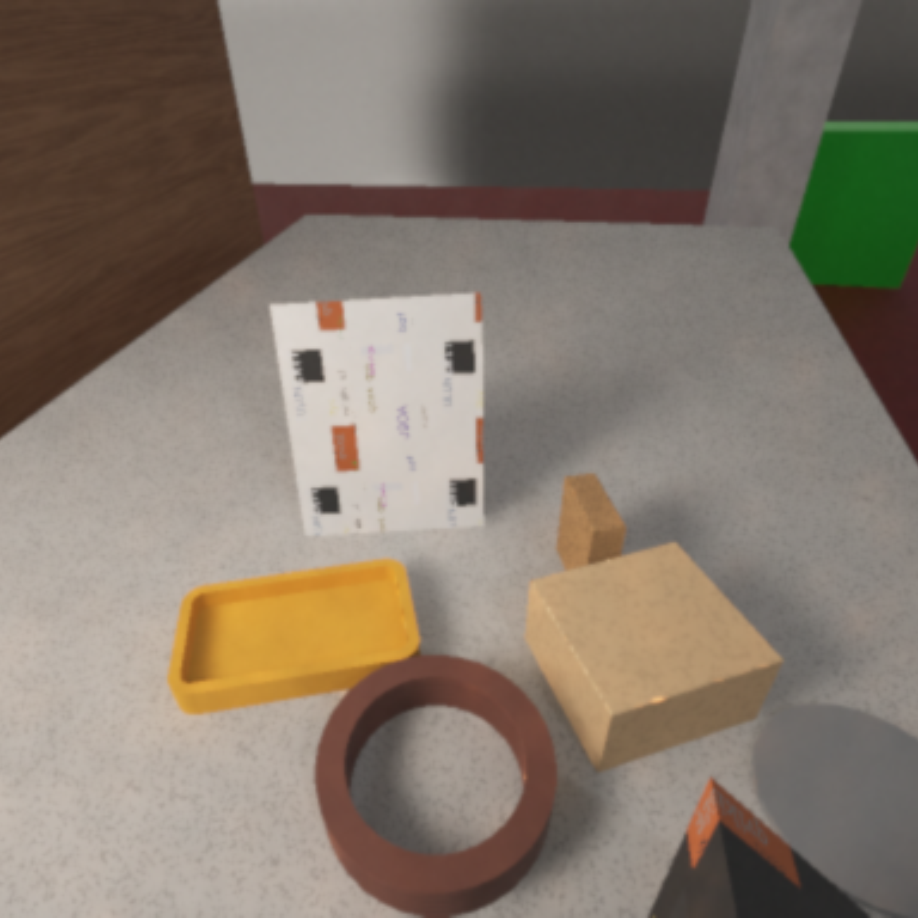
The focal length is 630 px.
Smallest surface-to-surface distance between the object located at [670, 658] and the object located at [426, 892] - 2 cm
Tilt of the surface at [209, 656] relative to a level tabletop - 0°
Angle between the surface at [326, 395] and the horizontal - 80°
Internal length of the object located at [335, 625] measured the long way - 11 cm
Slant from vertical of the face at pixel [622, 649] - 90°
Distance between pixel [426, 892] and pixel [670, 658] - 13 cm
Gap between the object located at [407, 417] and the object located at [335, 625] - 4 cm
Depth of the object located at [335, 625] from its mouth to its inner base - 1 cm
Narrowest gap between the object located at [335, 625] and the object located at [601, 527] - 9 cm
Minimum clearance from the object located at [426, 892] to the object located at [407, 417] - 11 cm
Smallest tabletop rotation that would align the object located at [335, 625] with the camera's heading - 78°
